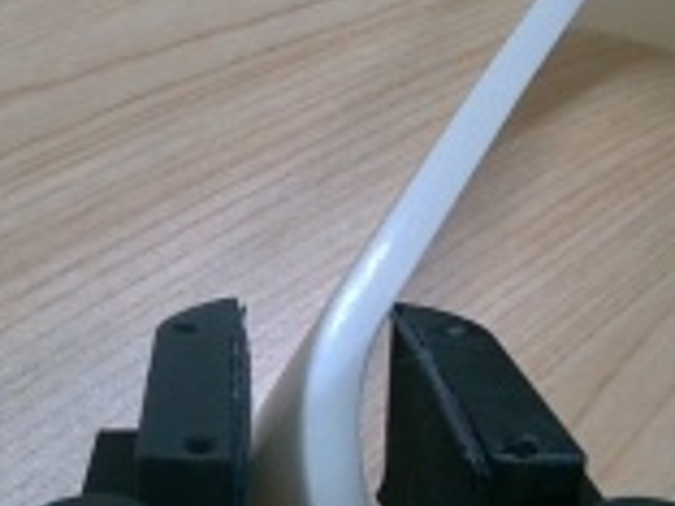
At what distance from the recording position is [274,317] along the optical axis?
5.45 inches

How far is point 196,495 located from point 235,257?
7.1 centimetres

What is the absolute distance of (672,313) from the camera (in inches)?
6.52

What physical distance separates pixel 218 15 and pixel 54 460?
0.301 ft

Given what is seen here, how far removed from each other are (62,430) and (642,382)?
3.60 inches

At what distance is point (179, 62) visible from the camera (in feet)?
0.534

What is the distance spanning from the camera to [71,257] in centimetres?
13.2

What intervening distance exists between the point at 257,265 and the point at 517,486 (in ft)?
0.246

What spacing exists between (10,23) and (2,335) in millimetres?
60

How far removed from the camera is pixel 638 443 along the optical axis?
147mm

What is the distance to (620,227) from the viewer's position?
0.175 m

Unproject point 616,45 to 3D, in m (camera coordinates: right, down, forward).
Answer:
(0.057, -0.043, 0.207)

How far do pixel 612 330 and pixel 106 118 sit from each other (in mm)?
89

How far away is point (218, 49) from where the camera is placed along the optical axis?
0.549ft

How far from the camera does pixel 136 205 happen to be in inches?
5.58

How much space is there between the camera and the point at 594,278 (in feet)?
0.540

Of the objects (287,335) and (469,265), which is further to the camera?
(469,265)

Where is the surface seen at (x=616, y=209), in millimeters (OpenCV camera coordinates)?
(49, -7, 177)

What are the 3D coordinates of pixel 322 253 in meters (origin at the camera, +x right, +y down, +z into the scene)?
(-0.003, 0.000, 0.149)
